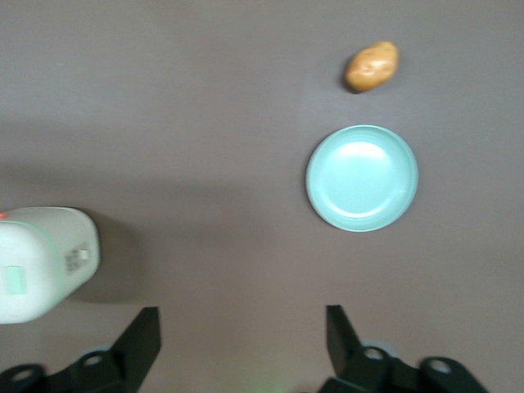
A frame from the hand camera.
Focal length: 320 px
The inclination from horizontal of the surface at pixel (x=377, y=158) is 2 deg.
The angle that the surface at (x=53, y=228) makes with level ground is 85 deg.
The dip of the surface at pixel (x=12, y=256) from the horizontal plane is 5 deg.
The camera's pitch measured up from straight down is 10 deg.
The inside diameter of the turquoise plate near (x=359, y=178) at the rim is 185 mm.
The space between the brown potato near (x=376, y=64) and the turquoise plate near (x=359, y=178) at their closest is 58 mm.
